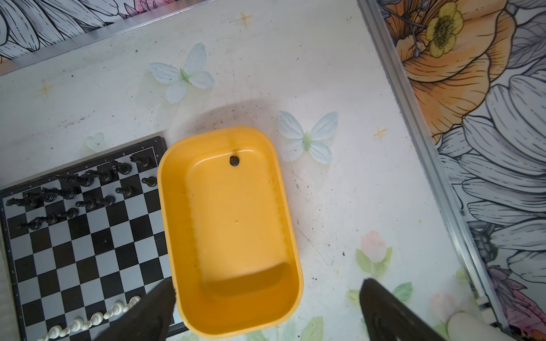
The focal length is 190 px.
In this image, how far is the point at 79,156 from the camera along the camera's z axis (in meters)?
0.331

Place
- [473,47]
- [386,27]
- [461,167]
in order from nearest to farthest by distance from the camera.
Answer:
[473,47] → [461,167] → [386,27]

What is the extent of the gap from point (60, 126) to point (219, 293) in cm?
38.8

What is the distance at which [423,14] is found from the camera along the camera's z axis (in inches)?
12.48

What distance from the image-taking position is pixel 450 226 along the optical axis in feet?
1.063

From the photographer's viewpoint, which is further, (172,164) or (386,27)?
(386,27)

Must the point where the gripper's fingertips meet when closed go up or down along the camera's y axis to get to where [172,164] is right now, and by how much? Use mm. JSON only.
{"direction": "up", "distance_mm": 72}

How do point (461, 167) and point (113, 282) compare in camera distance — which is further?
point (461, 167)

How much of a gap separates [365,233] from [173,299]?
29.8 cm

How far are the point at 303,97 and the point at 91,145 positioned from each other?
0.376m

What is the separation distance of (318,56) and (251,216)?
287 millimetres

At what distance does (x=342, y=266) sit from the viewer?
0.305 meters

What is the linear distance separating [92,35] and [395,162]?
0.592 metres

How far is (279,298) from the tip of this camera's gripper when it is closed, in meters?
0.211

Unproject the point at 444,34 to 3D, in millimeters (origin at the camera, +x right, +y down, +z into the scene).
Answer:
(273, -212, 296)

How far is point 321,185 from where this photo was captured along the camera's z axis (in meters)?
0.317

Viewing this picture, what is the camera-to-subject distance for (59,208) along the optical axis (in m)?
0.307

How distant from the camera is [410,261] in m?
0.303

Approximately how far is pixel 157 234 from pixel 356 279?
1.048ft

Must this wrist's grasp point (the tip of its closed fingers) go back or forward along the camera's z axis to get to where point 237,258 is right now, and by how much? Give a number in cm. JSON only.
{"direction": "forward", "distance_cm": 21.1}

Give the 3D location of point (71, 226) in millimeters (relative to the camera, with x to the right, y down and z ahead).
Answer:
(-312, 67, 304)

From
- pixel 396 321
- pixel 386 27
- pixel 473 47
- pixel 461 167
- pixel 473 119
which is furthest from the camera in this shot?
pixel 386 27

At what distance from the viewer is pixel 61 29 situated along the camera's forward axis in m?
0.354

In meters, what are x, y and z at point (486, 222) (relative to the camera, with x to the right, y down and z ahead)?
(0.367, 0.065, 0.320)

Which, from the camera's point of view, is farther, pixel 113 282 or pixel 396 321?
pixel 113 282

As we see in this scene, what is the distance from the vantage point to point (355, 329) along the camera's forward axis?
0.296 metres

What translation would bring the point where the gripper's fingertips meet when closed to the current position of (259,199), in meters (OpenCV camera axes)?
(-0.012, -0.020, 0.218)
